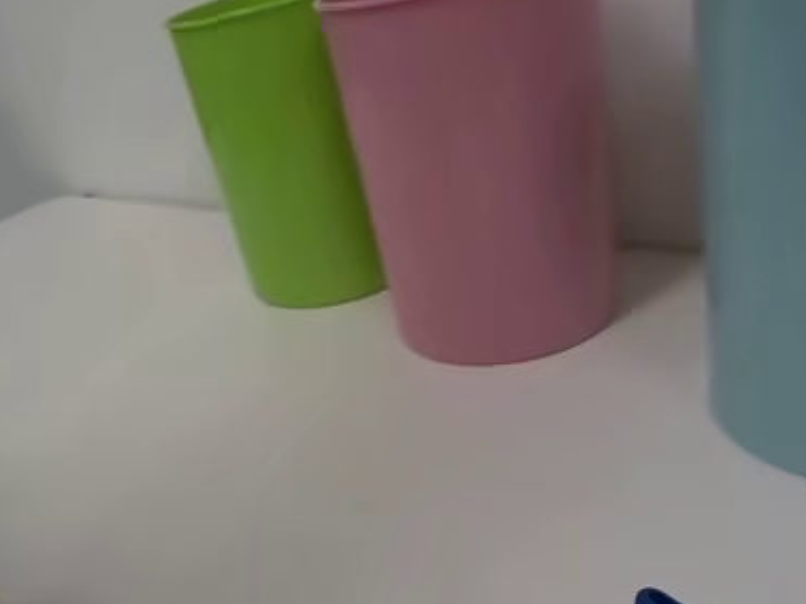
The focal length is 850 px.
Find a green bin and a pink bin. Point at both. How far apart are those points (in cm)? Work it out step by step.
Green bin: at (266, 98), depth ≈ 57.6 cm
Pink bin: at (477, 121), depth ≈ 44.7 cm
Offset across the image ≈ 13.1 cm
Depth offset = 57.6 - 44.7 = 12.9 cm
Total distance = √(offset across the image² + depth offset²) = √(13.1² + 12.9²) = 18.4 cm
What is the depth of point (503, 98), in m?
0.440
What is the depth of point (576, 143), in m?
0.468
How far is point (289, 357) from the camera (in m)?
0.602
